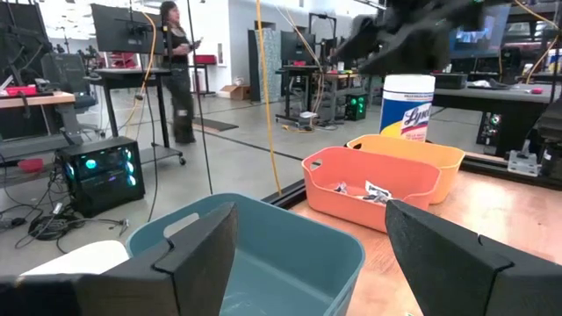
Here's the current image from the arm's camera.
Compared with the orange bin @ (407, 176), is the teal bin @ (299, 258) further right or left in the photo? Left.
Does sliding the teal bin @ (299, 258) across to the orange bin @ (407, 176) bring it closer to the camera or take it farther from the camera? Farther.
